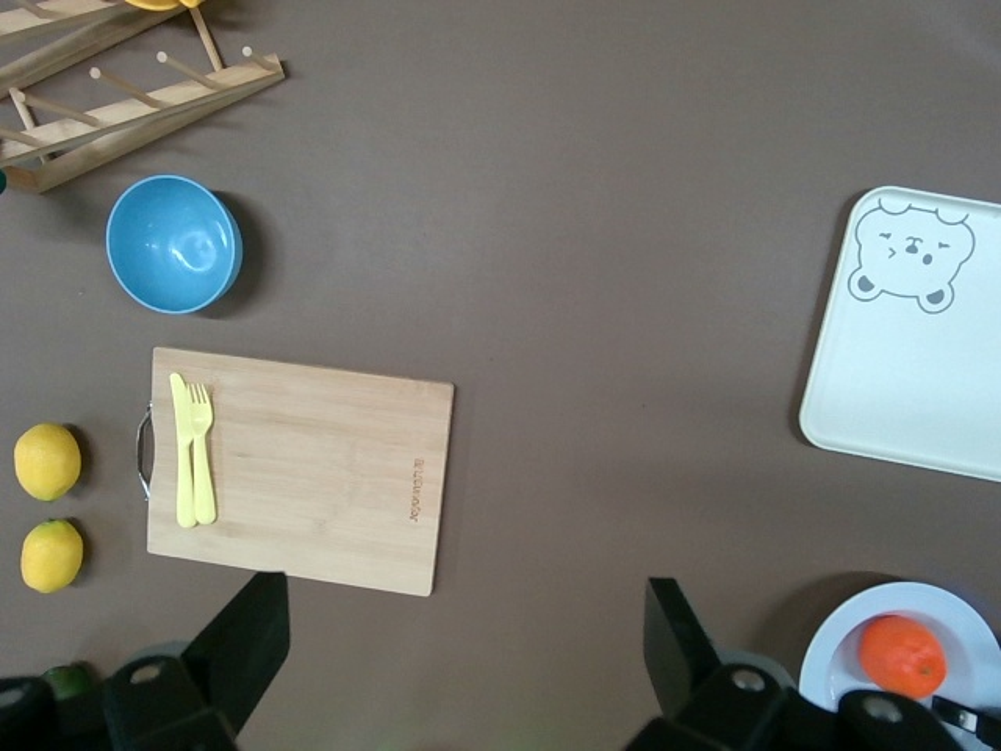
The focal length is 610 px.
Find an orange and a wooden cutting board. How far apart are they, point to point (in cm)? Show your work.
Orange: pixel (901, 656), depth ≈ 60.3 cm
Wooden cutting board: pixel (329, 457), depth ≈ 65.6 cm
Difference across the image ≈ 62.0 cm
Depth difference = 65.6 - 60.3 = 5.3 cm
Straight-line distance = √(difference across the image² + depth difference²) = √(62.0² + 5.3²) = 62.2 cm
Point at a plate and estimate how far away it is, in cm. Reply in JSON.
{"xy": [832, 673], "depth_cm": 64.5}
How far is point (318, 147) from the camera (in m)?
0.626
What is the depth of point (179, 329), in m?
0.661
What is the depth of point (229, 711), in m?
0.120
